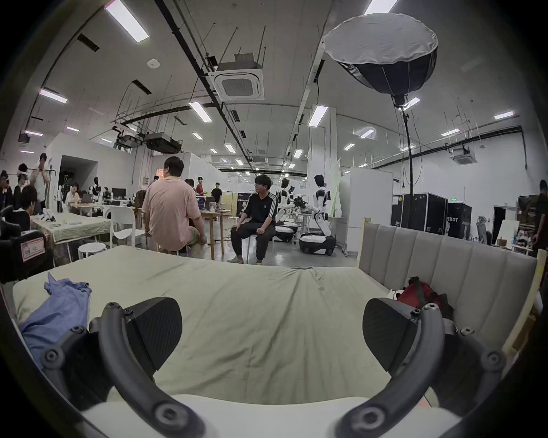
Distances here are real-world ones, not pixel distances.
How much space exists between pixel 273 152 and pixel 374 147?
544.8 cm

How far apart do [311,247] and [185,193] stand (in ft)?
7.497

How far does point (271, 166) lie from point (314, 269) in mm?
8199

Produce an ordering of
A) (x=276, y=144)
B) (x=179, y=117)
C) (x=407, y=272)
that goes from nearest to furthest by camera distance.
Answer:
(x=407, y=272) → (x=179, y=117) → (x=276, y=144)

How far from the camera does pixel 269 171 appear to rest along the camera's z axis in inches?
323.02

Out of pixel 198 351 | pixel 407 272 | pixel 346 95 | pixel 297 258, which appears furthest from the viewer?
pixel 346 95

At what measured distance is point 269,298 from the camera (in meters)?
0.671

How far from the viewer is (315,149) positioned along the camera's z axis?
576.3cm

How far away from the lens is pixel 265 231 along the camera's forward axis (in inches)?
82.40

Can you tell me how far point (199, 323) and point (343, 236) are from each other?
10.618 ft

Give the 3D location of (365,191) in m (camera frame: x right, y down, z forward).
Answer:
(1.810, -0.543, 2.856)

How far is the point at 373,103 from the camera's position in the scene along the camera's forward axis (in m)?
4.163

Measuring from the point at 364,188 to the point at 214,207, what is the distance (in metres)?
2.730

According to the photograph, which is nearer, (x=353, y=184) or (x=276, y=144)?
(x=353, y=184)

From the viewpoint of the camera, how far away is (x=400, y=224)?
352.3cm

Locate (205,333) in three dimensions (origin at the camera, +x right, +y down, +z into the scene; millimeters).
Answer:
(-216, 362, 403)

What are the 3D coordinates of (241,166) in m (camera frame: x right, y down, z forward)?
(-1.780, -2.923, 8.514)

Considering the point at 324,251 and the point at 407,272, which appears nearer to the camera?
the point at 407,272

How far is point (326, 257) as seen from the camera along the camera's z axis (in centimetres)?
278.8

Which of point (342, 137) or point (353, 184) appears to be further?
point (342, 137)

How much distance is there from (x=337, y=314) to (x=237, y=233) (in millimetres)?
1797

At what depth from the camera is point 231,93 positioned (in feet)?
8.947

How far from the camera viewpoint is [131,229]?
1375 millimetres
